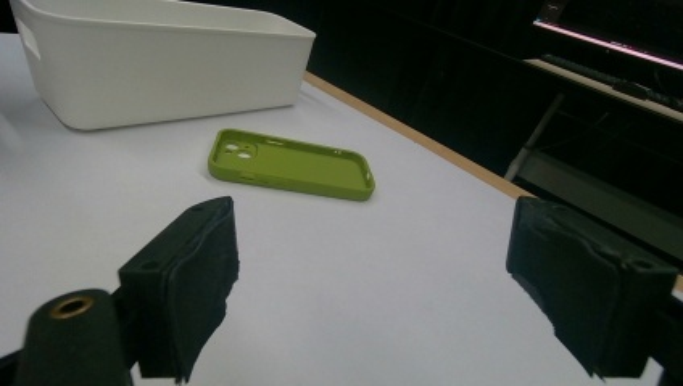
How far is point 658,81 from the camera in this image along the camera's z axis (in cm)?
129.9

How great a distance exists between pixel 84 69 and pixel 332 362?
0.28 metres

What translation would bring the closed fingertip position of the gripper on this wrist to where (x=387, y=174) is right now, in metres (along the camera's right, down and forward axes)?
(0.043, -0.027, 0.275)

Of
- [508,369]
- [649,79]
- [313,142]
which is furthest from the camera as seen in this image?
[649,79]

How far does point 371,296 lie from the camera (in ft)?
0.78

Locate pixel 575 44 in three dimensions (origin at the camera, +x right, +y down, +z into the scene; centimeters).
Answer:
(95.2, -60.3, 140.7)

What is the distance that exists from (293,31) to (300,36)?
0.06 meters

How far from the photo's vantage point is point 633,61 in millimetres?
1332

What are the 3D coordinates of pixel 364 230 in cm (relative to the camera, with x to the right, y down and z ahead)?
(2.0, 3.2, 29.5)

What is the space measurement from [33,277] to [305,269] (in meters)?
0.15

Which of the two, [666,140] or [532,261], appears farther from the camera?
[666,140]

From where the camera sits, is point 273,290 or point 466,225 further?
point 466,225

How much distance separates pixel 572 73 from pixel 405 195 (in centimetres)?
123.1

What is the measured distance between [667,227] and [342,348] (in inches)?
70.41

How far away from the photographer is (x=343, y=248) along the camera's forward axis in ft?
0.89

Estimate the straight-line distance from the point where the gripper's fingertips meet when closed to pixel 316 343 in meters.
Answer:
0.12

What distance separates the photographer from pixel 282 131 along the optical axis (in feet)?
1.34

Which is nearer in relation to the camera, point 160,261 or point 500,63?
point 160,261

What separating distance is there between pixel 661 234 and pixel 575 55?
2.667ft

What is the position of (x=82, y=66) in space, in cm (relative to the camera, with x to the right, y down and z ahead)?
(-19.9, -9.8, 26.8)

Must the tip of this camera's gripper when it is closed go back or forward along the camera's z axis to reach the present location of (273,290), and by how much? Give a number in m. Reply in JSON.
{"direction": "forward", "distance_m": 0.109}

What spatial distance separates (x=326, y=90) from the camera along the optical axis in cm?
61.3

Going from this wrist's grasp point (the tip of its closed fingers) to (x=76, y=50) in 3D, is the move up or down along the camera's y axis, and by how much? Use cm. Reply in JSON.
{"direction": "up", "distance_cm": 11.3}

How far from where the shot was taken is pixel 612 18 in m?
1.32

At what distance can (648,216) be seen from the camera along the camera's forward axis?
1441 millimetres

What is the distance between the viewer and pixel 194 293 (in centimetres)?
7.2

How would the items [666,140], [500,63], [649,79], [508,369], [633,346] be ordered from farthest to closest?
[666,140] > [649,79] > [500,63] > [508,369] > [633,346]
